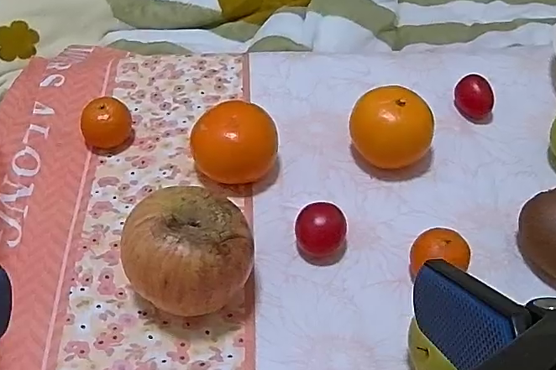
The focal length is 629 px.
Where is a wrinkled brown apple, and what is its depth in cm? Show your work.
Pixel: (187, 251)
Edges: (120, 256), (254, 248)
Size in the image = sqrt((254 - 120)^2 + (256 - 248)^2) = 134 px
Actual size: about 7.1 cm
Depth = focal length * actual size / size in the image = 629 * 7.1 / 134 = 33.3 cm
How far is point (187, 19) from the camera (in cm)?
90.8
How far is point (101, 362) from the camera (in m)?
0.325
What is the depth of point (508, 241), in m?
0.370
